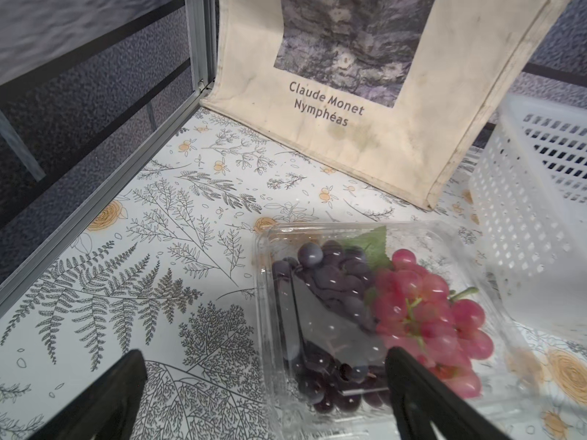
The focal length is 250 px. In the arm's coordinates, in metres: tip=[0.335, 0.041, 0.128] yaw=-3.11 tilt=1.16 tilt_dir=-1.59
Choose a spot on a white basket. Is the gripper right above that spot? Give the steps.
White basket: at (540, 179)
Where the gripper would land: (244, 395)
Offset right in the image ~ 0.225 m
Offset up in the image ~ 0.127 m
Image right, in the arm's axes = (cos(yaw), sin(yaw)) = (cos(-3.11), sin(-3.11)) = (-1.000, -0.032)
Image up, in the arm's axes = (-sin(yaw), cos(yaw)) = (0.032, -1.000)
Move = offset right * image right + offset up * image up = 0.225 * (-1.000, -0.032) + 0.127 * (0.032, -1.000) = (-0.221, -0.134) m
New position = tip + move = (0.335, 0.041) + (-0.221, -0.134) = (0.114, -0.093) m
Distance to move = sqrt((-0.221)**2 + (-0.134)**2) = 0.258 m
Lined up (within 0.02 m)? 0.258 >= 0.02, so no
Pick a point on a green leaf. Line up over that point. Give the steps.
Green leaf: at (372, 240)
Where the gripper would land: (244, 395)
Offset right in the image ~ 0.092 m
Offset up in the image ~ 0.090 m
Image right, in the arm's axes = (cos(yaw), sin(yaw)) = (cos(-3.11), sin(-3.11)) = (-1.000, -0.032)
Image up, in the arm's axes = (-sin(yaw), cos(yaw)) = (0.032, -1.000)
Move = offset right * image right + offset up * image up = 0.092 * (-1.000, -0.032) + 0.090 * (0.032, -1.000) = (-0.089, -0.093) m
New position = tip + move = (0.335, 0.041) + (-0.089, -0.093) = (0.246, -0.052) m
Distance to move = sqrt((-0.089)**2 + (-0.093)**2) = 0.129 m
Lined up to begin with (within 0.02 m)? 0.129 >= 0.02, so no
